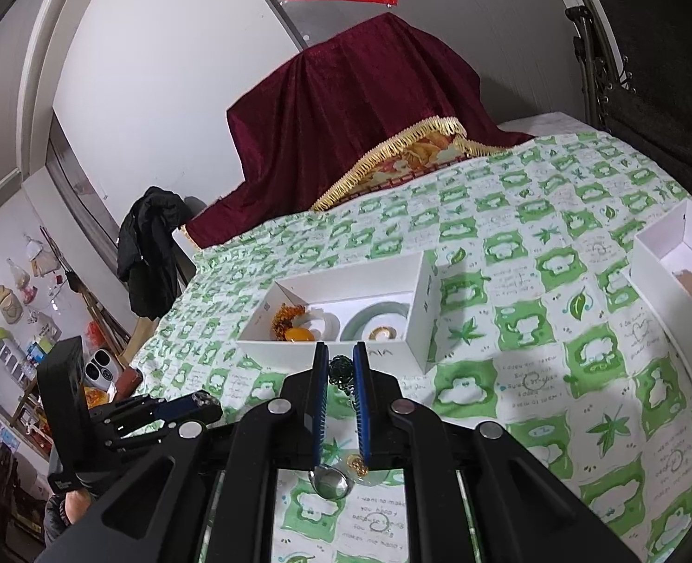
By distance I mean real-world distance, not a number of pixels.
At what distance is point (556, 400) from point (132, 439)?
279 millimetres

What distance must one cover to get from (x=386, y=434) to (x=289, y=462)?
28 mm

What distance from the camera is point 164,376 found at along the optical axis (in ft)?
1.24

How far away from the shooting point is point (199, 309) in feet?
1.69

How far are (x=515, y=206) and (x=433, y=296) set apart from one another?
0.16 m

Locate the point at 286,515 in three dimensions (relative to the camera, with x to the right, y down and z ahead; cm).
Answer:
(-4.1, 16.7, 14.9)

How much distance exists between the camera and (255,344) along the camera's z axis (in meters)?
0.26

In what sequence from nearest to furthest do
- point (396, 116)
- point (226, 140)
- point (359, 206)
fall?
1. point (396, 116)
2. point (359, 206)
3. point (226, 140)

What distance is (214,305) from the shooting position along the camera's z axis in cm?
48.3

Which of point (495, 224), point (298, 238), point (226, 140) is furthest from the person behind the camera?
point (226, 140)

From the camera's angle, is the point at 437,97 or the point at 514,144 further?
the point at 514,144

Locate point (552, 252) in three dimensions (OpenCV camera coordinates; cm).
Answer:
(18.7, -2.6, 20.8)

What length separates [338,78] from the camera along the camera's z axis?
38.8cm

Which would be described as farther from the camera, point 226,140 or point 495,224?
point 226,140

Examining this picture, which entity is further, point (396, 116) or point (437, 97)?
point (396, 116)

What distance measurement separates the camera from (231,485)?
44 millimetres

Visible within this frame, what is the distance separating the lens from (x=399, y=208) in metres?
0.41

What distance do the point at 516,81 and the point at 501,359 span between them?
0.77m

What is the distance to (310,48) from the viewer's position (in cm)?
38.1

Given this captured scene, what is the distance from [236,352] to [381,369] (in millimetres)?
213

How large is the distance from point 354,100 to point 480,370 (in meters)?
0.44

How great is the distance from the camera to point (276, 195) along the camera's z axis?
55.0 centimetres

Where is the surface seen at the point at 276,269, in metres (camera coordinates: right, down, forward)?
(-0.117, -0.020, 0.472)
